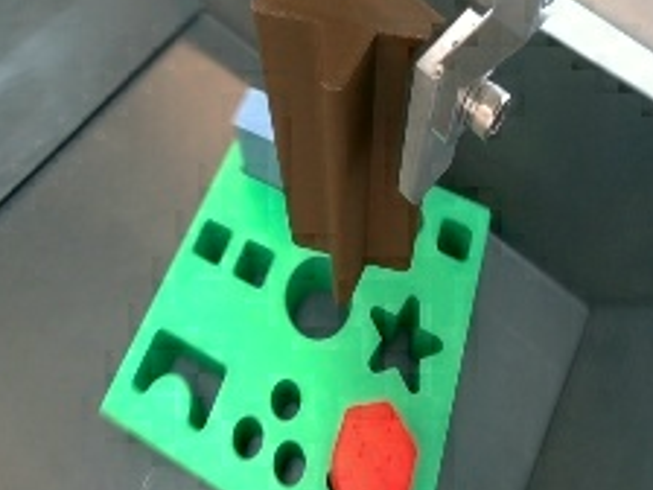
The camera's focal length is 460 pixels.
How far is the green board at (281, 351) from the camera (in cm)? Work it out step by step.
Physical size ≈ 23.3 cm
Edge pixels: (144, 323), (452, 387)
Apparent size = √((452 - 144)² + (387 - 323)²) = 315 px
Distance = focal length × physical size / apparent size = 460 × 23.3 / 315 = 34.0 cm
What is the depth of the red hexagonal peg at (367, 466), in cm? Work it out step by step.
Physical size ≈ 4.6 cm
Edge pixels: (330, 466), (412, 466)
Apparent size = 412 - 330 = 82 px
Distance = focal length × physical size / apparent size = 460 × 4.6 / 82 = 25.8 cm
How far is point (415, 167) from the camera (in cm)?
12.2
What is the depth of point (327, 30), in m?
0.116
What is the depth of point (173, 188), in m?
0.459
